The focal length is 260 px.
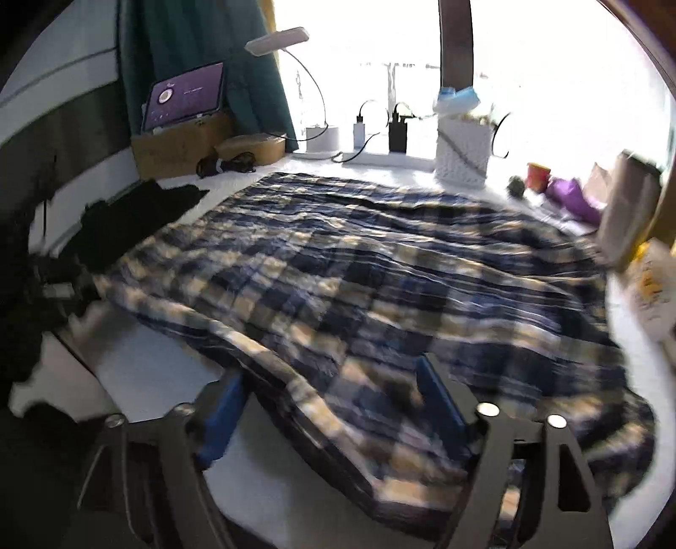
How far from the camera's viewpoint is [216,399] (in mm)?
73

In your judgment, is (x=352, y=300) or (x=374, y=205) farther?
(x=374, y=205)

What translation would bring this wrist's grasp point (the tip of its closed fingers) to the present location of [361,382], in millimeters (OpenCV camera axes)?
(14, 16, 13)

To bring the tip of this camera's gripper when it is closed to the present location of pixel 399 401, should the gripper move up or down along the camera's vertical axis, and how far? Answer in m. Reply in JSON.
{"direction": "down", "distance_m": 0.024}

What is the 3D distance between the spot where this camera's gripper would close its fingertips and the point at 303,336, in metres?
0.04

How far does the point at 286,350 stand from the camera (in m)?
0.16

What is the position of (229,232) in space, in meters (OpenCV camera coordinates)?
(-0.117, -0.064, 0.271)

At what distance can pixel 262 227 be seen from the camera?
0.28 meters

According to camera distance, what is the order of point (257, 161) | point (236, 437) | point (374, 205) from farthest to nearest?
point (257, 161) > point (374, 205) > point (236, 437)

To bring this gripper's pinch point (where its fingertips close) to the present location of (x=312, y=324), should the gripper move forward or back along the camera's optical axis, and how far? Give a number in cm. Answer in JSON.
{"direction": "forward", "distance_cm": 4.3}

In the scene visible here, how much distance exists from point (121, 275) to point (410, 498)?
0.30 meters

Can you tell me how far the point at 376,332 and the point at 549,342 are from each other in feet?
0.36

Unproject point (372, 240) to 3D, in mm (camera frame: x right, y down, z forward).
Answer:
(30, -39, 204)

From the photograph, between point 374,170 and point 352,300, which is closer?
point 352,300

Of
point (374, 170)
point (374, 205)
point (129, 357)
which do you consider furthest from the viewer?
point (374, 170)

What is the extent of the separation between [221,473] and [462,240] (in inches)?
10.57

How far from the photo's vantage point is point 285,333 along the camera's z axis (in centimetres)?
17.0

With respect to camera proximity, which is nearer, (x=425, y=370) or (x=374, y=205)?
(x=425, y=370)

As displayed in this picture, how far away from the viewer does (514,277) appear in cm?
14.9

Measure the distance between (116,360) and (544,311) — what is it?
0.32 meters

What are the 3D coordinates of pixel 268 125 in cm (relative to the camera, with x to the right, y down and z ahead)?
(-16.3, -40.6, 53.9)

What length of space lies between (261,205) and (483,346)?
31.6 cm

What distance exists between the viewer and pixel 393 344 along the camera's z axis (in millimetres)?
154

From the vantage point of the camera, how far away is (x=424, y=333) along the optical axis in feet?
0.49

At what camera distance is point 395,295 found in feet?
0.56

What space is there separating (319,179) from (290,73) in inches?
13.18

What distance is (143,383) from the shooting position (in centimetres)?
14.3
